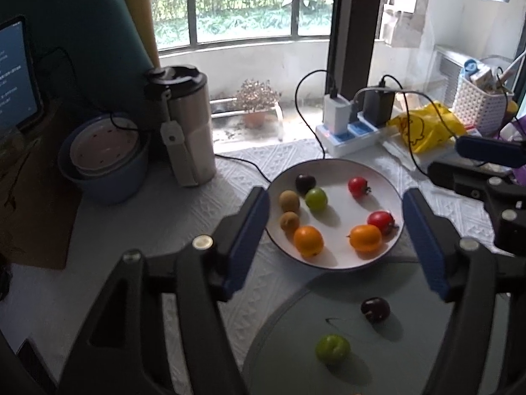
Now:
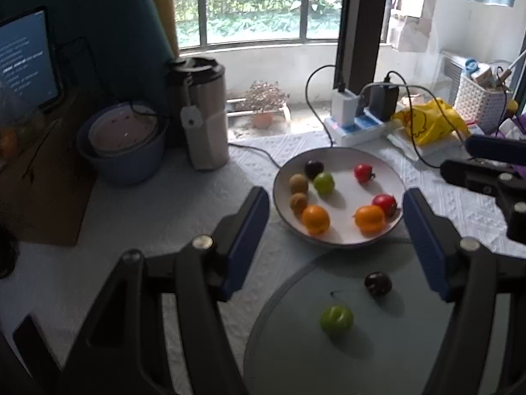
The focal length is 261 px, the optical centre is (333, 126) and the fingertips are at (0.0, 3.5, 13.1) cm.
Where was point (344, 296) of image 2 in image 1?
[340, 323]
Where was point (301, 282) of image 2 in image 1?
[295, 307]
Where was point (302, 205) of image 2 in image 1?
[294, 225]
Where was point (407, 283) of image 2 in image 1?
[406, 306]
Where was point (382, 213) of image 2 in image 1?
[379, 232]
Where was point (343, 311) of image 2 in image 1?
[339, 341]
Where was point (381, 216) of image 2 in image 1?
[377, 236]
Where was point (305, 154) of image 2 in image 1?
[296, 167]
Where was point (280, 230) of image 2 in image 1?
[271, 252]
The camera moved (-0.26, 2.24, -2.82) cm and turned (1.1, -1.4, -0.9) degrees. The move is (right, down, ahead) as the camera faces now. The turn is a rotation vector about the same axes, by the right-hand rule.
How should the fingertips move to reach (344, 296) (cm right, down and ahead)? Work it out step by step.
In image 1: (340, 323)
Lens distortion: too large to triangulate
Depth ≈ 23.2 cm
Right of the camera ≈ 1.1 cm
Down from the camera ≈ 17.8 cm
From the fingertips = (right, down, depth) - fingertips = (1.1, 17.8, 23.2) - (0.0, 3.5, 13.1) = (1.1, 14.3, 10.1) cm
If I closed now, would that point be between the fingertips? no
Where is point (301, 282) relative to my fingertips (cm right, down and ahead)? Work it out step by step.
In image 1: (295, 307)
Lens distortion: too large to triangulate
Depth ≈ 24.3 cm
Right of the camera ≈ -3.4 cm
Down from the camera ≈ 16.7 cm
From the fingertips = (right, down, depth) - fingertips = (-3.4, 16.7, 24.3) - (0.0, 3.5, 13.1) = (-3.4, 13.2, 11.2) cm
If I closed now, would that point be between the fingertips? no
